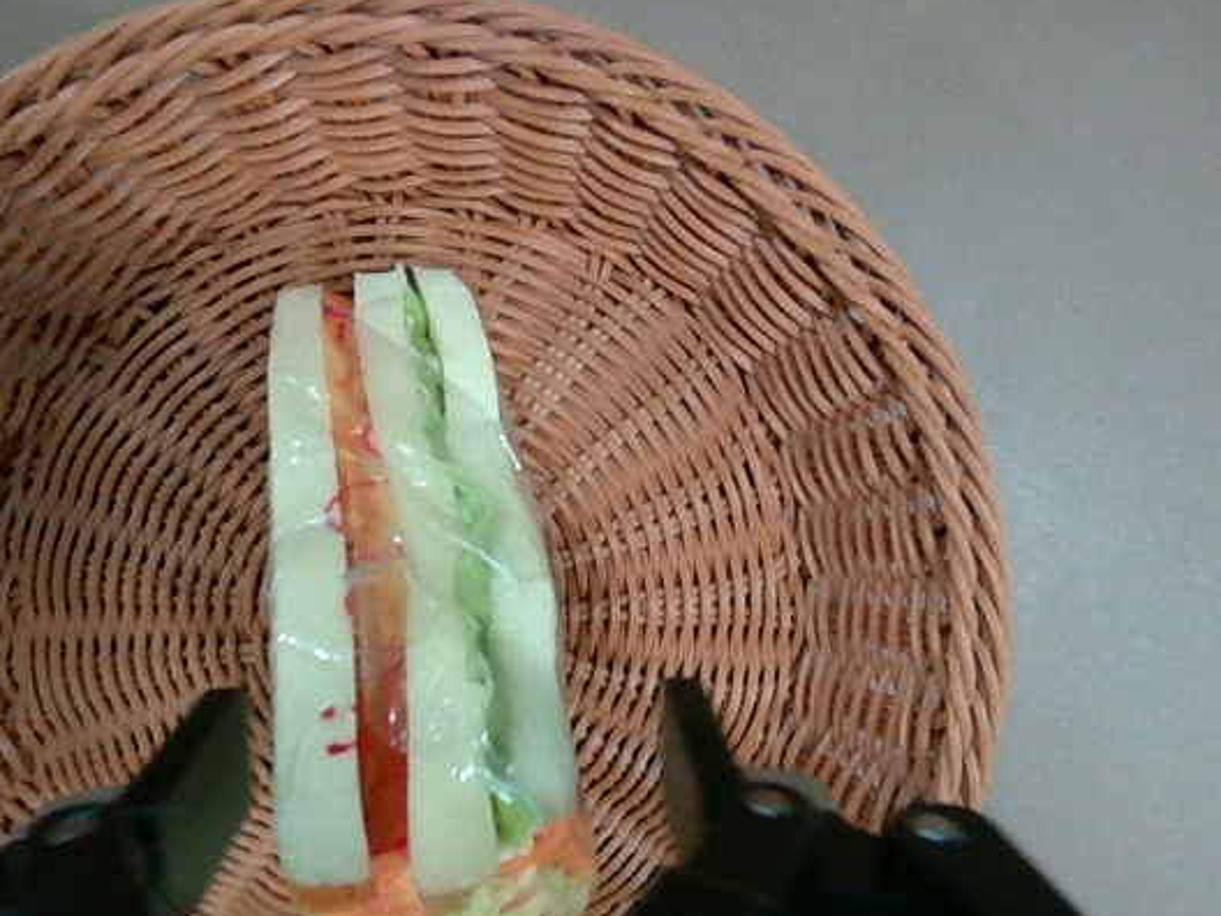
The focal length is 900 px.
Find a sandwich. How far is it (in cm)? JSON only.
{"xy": [431, 826], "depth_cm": 13.0}
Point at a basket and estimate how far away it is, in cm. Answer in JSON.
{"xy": [741, 403], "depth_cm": 24.0}
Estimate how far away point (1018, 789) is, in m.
0.27
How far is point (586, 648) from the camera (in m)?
0.24
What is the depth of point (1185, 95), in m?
0.25
